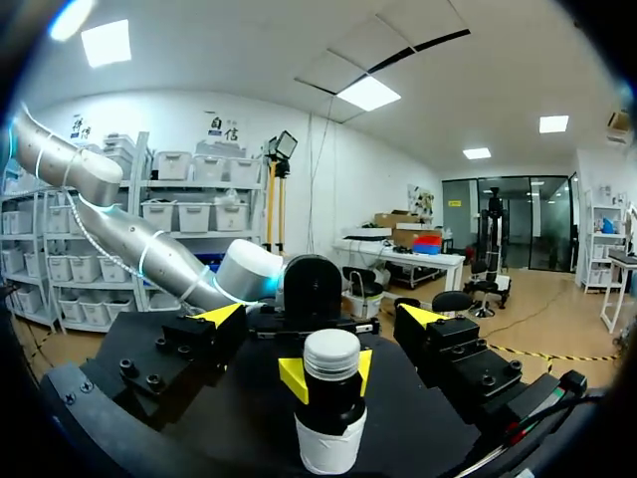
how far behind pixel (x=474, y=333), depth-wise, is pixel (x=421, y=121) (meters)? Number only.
2.15
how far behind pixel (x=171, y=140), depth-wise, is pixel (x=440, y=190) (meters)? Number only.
2.62
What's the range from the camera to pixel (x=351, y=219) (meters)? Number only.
2.74
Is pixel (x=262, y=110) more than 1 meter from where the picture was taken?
yes
